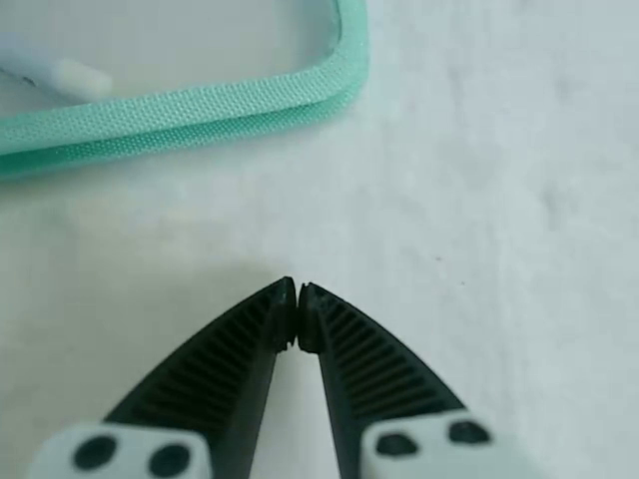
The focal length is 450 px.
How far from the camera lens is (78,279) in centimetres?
14.4

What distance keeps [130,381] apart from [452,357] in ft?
0.337

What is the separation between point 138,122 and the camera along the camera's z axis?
133mm

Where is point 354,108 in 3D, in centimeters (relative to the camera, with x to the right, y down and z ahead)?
(0.9, -4.5, 15.5)

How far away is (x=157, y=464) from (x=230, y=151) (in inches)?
4.02

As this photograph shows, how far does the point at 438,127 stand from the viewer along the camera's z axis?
0.511 feet

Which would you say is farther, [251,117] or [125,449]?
[251,117]

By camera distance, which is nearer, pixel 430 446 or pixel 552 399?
pixel 430 446

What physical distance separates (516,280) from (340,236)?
0.061 metres

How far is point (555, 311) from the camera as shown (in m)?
0.149

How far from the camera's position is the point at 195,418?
8.5 cm

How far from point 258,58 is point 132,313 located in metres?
0.092

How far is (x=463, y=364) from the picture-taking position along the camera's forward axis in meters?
0.148

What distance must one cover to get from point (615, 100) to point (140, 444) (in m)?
0.178

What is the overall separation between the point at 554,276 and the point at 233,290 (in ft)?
0.353

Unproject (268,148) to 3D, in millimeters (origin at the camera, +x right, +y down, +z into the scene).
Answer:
(-20, -31, 151)

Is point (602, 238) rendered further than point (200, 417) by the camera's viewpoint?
Yes

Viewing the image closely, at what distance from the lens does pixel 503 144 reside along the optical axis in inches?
6.04

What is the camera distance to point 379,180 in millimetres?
149

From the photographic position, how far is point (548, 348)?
147 millimetres

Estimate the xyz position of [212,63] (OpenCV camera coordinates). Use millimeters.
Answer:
(-38, -58, 148)
